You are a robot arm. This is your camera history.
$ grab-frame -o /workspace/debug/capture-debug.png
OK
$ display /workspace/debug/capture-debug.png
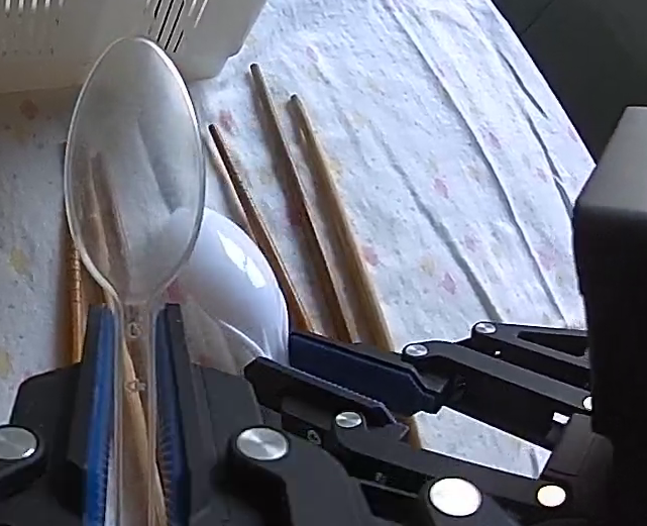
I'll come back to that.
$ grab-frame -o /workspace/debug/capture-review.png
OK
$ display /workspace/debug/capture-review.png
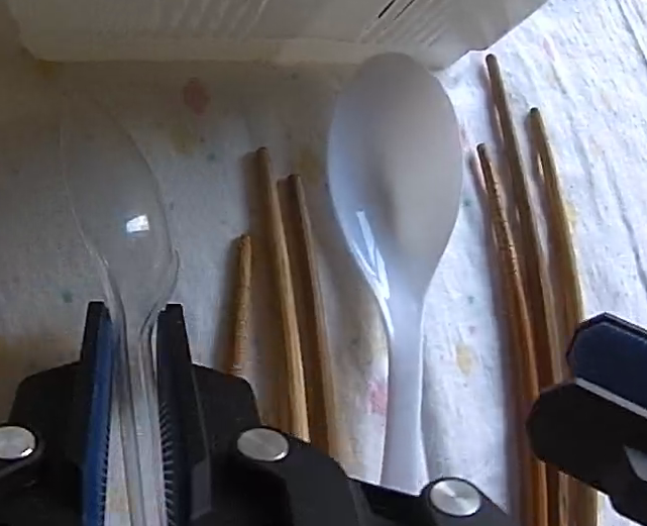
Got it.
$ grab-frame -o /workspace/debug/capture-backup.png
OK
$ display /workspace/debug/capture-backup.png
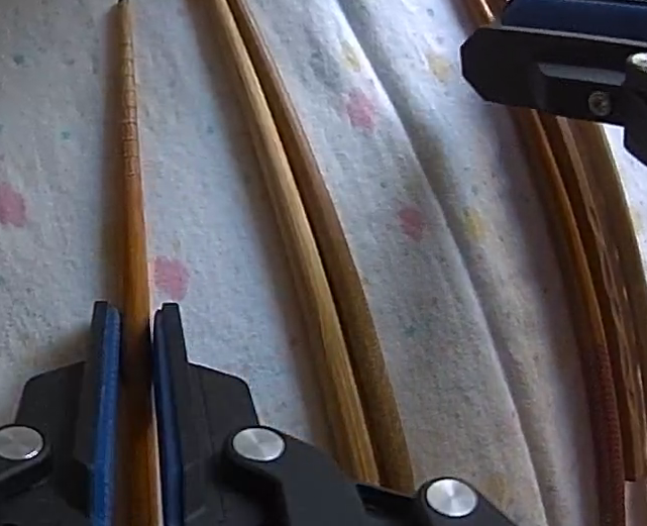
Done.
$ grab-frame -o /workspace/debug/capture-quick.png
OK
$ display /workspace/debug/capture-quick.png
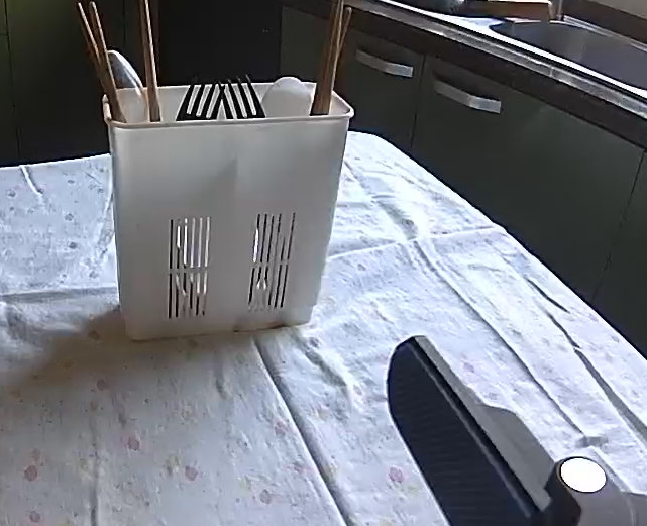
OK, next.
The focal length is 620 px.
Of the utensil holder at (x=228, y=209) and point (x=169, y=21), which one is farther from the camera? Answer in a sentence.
Point (x=169, y=21) is more distant.

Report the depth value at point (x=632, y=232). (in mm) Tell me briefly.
Roughly 749mm from the viewpoint.

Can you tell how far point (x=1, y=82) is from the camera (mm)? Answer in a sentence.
It's about 1702mm away.

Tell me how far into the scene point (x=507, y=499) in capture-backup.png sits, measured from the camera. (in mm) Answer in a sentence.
Its depth is about 159mm.

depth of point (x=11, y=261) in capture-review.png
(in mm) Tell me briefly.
Roughly 121mm from the viewpoint.

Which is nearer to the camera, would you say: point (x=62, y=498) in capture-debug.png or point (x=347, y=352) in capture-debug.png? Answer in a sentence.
It looks like point (x=62, y=498) in capture-debug.png is nearer.

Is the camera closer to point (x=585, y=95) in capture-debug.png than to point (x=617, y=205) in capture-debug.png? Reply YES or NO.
NO.

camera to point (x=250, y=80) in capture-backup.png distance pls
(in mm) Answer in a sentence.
The depth is 136mm.

